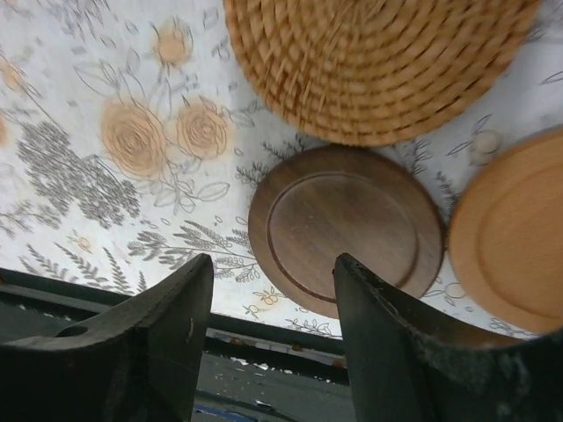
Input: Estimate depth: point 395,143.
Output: 0.152 m
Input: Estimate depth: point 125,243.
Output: 0.231 m
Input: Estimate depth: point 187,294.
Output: 0.106 m
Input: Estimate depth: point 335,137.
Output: 0.155 m
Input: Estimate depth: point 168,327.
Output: 0.088 m
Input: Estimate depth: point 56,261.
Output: 0.263 m
